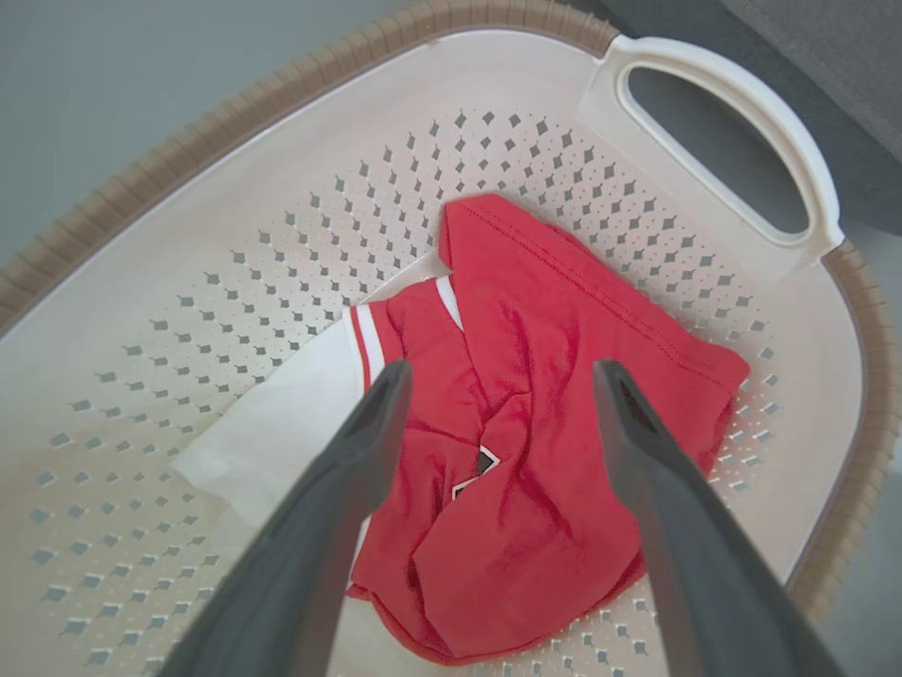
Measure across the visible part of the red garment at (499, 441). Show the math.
Physical size ≈ 21.6 cm
Edges: (377, 611), (617, 277)
Apparent size = √((617 - 377)² + (611 - 277)²) = 411 px
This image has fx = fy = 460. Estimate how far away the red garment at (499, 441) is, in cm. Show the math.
Distance = focal length · physical size / apparent size = 460 · 21.6 / 411 = 24.2 cm
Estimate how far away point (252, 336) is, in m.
0.227
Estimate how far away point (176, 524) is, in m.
0.203
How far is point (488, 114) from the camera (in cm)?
22.0
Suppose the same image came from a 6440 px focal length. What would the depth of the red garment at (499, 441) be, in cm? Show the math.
Distance = focal length · physical size / apparent size = 6440 · 21.6 / 411 = 338.5 cm
